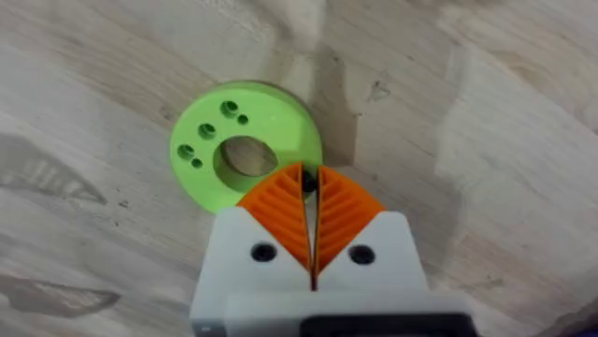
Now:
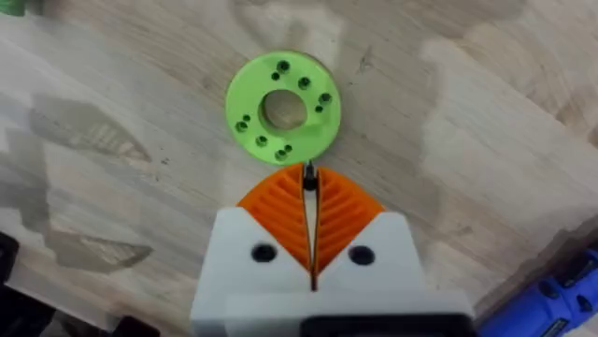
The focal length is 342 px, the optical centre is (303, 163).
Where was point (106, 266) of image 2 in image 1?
[70, 311]
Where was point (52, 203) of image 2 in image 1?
out of view
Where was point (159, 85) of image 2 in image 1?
[104, 115]
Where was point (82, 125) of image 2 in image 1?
[14, 162]
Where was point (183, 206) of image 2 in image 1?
[152, 252]
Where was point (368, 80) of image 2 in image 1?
[382, 109]
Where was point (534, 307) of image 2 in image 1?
out of view
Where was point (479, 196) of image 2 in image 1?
[517, 246]
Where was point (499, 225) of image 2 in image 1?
[537, 277]
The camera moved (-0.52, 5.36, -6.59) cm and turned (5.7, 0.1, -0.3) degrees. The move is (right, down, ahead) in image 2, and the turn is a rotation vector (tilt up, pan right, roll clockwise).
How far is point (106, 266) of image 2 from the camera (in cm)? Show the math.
In image 1: (70, 311)
Lens distortion: small
With the camera's turn undone = (70, 311) rotated by (-5.7, -0.1, 0.3) degrees = (56, 352)
Disparity in y = 352 - 266 = 86 px
Pixels from centre = 352 - 163 = 189 px
Depth = (focal length * move down - pixels from centre * move ahead) / disparity = (342 * 5.36 - 189 * (-6.59)) / 86 = (1833.12 - (-1245.51)) / 86 = 3078.63 / 86 = 35.8 cm
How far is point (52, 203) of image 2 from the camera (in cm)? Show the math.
In image 1: out of view, so can't triangulate
Depth ≈ 32.8 cm
